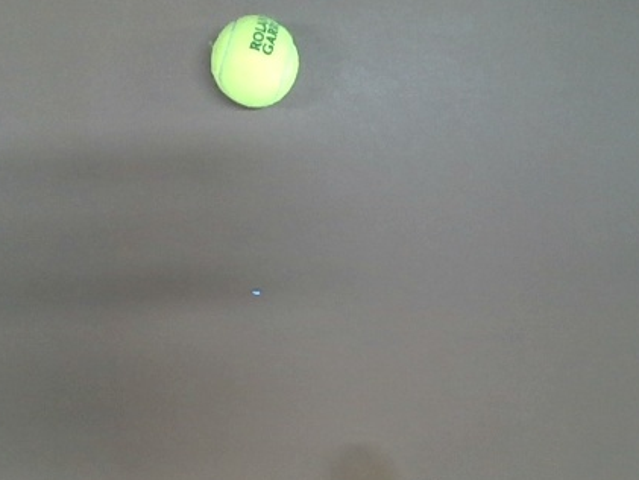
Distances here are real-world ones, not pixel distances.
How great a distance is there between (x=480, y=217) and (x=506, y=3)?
0.179 meters

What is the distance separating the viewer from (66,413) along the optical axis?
54.5 centimetres

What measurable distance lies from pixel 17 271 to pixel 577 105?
0.518 metres

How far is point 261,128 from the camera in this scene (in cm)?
51.1

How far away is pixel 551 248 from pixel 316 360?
0.242 metres

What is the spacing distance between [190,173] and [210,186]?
0.79 inches

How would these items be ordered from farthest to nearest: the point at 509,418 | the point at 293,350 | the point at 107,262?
the point at 509,418 → the point at 293,350 → the point at 107,262

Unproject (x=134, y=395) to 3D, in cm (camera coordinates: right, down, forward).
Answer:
(-17.9, 15.1, 54.8)

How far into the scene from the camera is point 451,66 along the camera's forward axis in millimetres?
517

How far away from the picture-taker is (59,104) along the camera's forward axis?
1.608ft

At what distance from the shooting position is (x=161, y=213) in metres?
0.517

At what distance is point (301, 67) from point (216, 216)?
0.146 metres

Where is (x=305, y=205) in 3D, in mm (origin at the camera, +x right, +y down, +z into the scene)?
(-13, -30, 528)

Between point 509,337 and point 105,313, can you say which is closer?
point 105,313

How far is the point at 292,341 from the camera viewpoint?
1.811 ft

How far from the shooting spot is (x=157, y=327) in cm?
53.7

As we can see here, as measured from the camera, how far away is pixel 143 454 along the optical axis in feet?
1.841

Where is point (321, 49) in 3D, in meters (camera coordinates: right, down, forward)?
(0.000, -0.158, 0.503)

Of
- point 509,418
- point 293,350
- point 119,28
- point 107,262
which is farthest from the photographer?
point 509,418

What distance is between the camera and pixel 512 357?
577 millimetres

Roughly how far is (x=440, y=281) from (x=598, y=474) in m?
0.278

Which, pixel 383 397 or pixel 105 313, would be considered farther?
pixel 383 397

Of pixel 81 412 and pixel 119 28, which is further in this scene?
pixel 81 412
